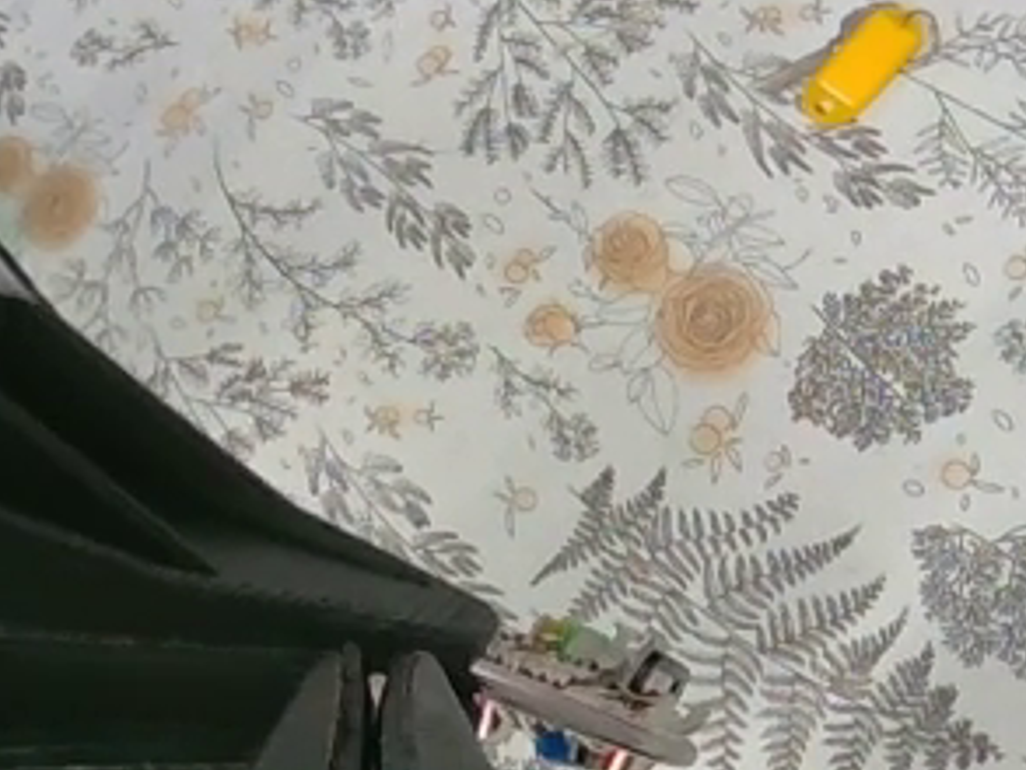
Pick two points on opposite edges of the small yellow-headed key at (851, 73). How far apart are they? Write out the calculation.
Real span ≈ 4.8 cm
Endpoints: (808, 115), (912, 16)
Span in the image = √((912 - 808)² + (115 - 16)²) = 144 px
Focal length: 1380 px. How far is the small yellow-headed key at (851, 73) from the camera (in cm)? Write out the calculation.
Distance from the camera = focal length · real span / span in the image = 1380 · 4.8 / 144 = 46.0 cm
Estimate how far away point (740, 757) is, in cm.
44.3
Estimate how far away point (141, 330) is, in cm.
56.8
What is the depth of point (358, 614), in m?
0.153
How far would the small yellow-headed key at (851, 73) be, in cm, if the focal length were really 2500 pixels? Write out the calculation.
Distance from the camera = focal length · real span / span in the image = 2500 · 4.8 / 144 = 83.3 cm
